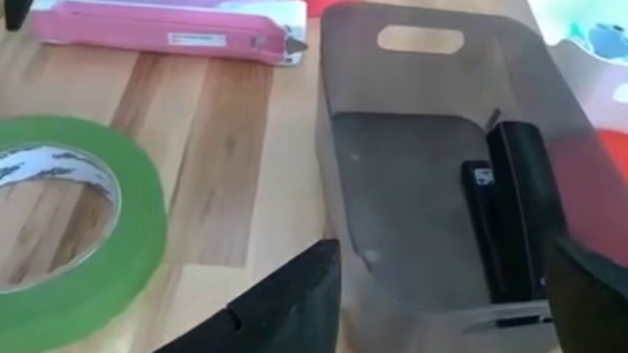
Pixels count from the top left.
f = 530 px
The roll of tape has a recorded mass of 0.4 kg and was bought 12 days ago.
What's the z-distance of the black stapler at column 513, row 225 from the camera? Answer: The depth is 266 mm.
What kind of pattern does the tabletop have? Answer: It has a wood grain pattern with light and darker brown planks.
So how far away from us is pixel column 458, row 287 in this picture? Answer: About 283 mm from the camera.
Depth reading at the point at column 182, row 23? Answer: Estimated at 358 mm.
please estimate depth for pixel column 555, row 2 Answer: The depth is 475 mm.
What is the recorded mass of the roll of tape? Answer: The roll of tape has a recorded mass of 0.4 kg.
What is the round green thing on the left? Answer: A roll of tape
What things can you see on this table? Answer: Green tape, bins, a black stapler, a pink tool
